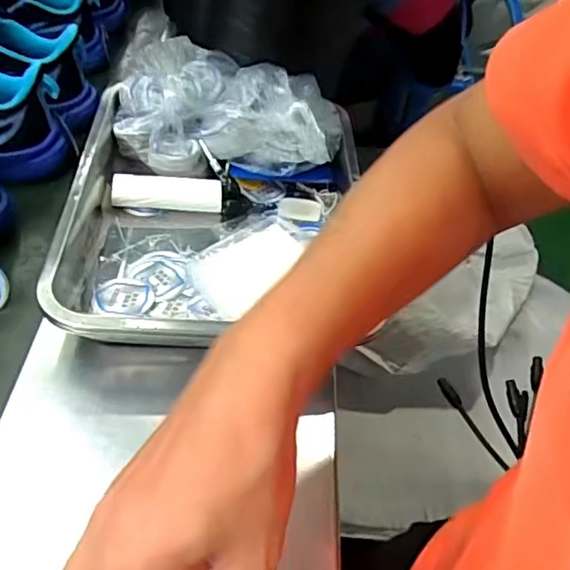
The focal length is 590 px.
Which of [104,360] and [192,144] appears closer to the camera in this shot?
[104,360]

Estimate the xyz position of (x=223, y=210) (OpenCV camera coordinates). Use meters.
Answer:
(-0.060, -0.073, 0.585)

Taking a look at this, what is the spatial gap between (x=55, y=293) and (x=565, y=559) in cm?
36.1

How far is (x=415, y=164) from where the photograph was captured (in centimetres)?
29.4

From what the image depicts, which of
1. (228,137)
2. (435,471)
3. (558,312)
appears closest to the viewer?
(228,137)

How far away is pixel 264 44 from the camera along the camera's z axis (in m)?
0.804

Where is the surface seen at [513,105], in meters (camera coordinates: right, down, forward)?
(0.097, -0.076, 0.253)

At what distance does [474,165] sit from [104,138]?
1.374 feet

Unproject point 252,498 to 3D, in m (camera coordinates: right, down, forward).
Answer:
(-0.011, 0.072, 0.200)

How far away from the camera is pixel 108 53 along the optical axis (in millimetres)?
863

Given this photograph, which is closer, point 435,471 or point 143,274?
point 143,274

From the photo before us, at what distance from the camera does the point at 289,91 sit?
0.593 m

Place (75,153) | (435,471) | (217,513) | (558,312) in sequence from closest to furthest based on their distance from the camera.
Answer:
1. (217,513)
2. (75,153)
3. (435,471)
4. (558,312)

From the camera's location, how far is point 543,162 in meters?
0.250

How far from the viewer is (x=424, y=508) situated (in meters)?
1.012

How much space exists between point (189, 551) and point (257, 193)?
46.7 centimetres

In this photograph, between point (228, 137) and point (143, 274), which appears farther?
point (228, 137)

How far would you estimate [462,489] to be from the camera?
1.019m

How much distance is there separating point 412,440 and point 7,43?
0.864 meters

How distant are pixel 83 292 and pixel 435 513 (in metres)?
0.753

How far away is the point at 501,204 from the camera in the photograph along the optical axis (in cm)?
31.6

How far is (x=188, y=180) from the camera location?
0.591 metres

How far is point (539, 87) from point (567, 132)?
22 millimetres
